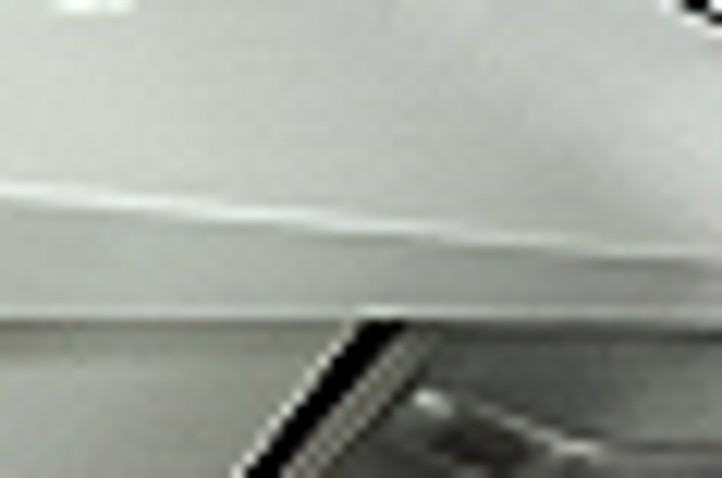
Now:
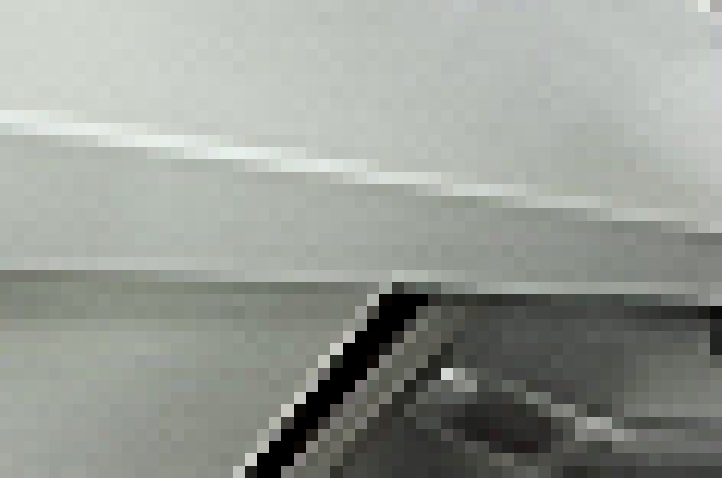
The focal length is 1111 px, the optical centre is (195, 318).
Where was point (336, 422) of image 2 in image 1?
[323, 434]
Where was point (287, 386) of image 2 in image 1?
[275, 400]
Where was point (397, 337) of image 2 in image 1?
[376, 357]
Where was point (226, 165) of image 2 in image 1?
[199, 216]
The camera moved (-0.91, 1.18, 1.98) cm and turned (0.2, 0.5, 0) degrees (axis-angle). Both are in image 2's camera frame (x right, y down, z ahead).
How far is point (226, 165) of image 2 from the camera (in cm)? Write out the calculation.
Match in image 1: (199, 216)
Lens distortion: small
Corrected for the turn = (199, 216) rotated by (-0.2, -0.5, 0) degrees = (189, 220)
Disparity in y = 220 − 165 = 55 px
Pixels from centre = 220 − 318 = -98 px
Depth = (focal length × move down − pixels from centre × move ahead) / disparity = (1111 × 1.18 − (-98) × 1.98) / 55 = (1310.98 − (-194.04)) / 55 = 1505.02 / 55 = 27.4 cm
